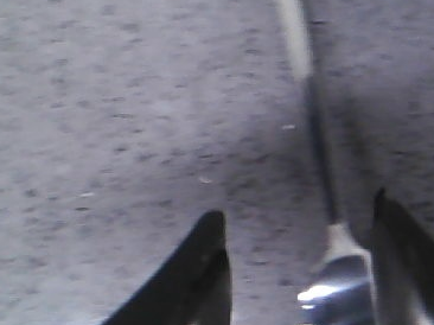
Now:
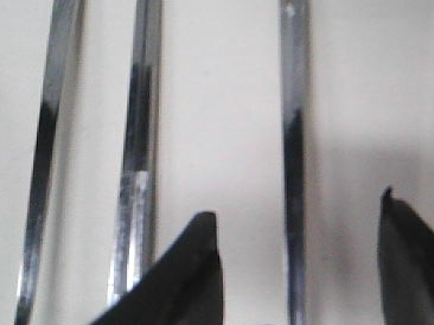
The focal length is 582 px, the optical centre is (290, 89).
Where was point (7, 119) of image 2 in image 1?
out of view
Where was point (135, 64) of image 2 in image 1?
out of view
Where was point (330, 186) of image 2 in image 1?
out of view
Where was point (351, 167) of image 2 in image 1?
out of view
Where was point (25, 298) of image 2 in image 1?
out of view
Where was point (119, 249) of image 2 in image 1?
out of view
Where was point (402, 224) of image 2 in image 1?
on the gripper
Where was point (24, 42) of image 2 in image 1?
out of view
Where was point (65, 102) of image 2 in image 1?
out of view
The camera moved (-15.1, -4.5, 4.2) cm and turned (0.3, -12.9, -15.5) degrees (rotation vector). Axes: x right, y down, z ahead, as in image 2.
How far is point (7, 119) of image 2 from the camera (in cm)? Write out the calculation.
Match in image 1: out of view, so can't triangulate
Depth ~ 20.6 cm
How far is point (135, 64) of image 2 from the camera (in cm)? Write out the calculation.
Match in image 1: out of view, so can't triangulate
Depth ~ 20.0 cm
